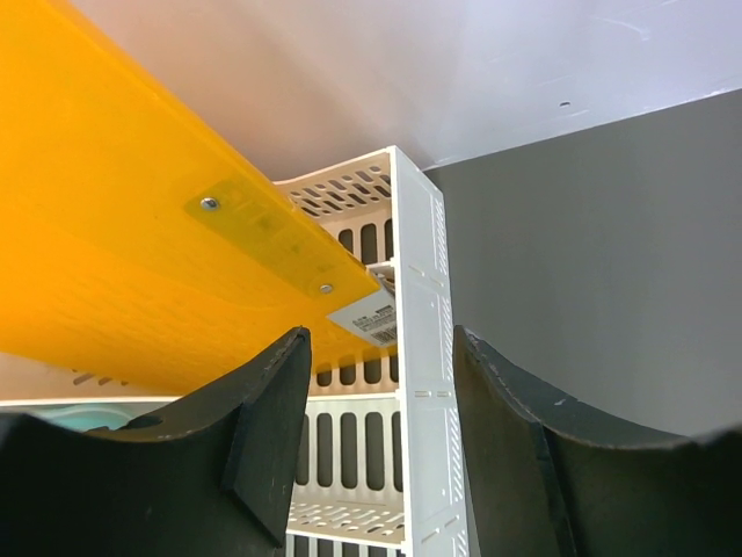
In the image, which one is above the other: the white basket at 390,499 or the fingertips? the fingertips
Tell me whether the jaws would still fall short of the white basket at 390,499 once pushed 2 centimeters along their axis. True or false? false
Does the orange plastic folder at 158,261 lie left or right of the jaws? left
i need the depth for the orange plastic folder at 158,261 24.5 centimeters
